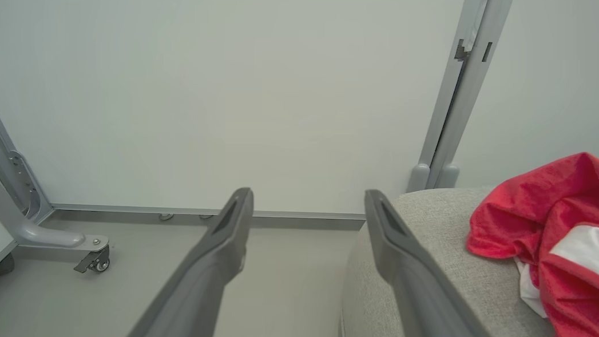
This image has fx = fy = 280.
How much distance separates the camera from pixel (144, 254) (centimeters)? Just the number. 67.5
How much distance separates the camera from pixel (66, 319) (centimeters)? Just the number. 53.3
How much distance separates the camera from pixel (51, 266) (centimeters)? Just the number. 63.7
